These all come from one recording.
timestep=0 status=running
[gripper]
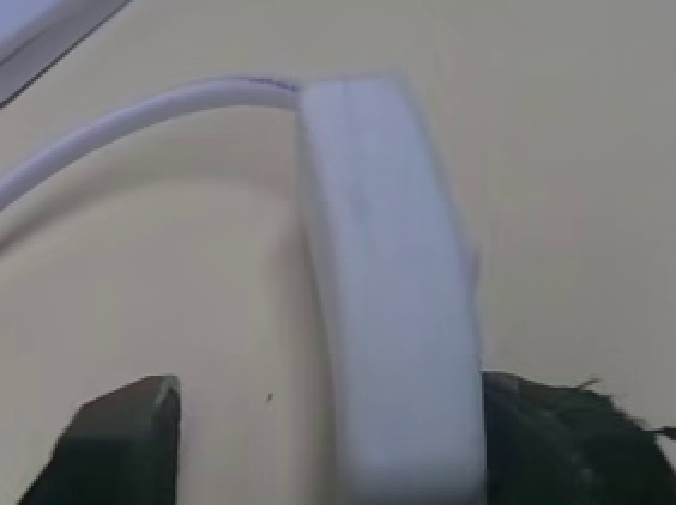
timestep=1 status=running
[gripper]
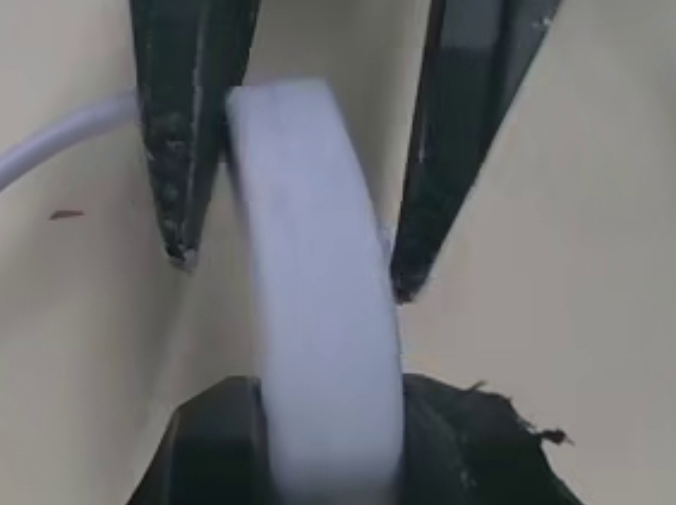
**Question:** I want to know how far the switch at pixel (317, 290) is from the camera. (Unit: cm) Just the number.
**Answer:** 9.2

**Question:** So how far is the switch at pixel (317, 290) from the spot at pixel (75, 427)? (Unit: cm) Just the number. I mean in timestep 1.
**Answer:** 9.1

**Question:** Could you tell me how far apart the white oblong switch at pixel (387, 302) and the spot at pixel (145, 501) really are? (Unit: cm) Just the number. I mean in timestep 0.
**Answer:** 3.1

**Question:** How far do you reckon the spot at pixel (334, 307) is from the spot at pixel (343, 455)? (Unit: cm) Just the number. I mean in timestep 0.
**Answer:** 1.7

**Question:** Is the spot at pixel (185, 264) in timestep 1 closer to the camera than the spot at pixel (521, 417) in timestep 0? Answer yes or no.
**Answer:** no

